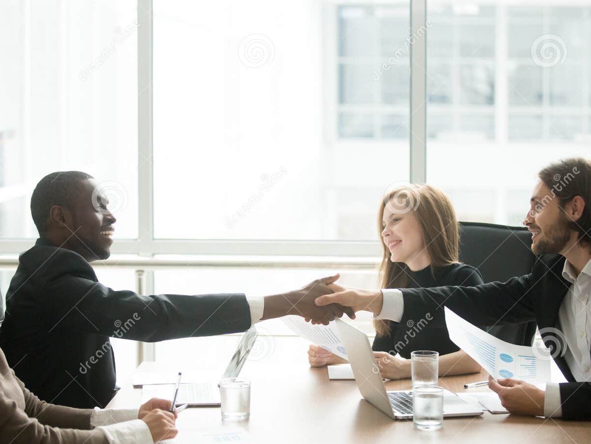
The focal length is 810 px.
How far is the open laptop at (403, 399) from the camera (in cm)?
196.1
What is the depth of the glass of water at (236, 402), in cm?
191.8
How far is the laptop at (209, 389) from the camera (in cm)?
215.4
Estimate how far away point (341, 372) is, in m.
2.40
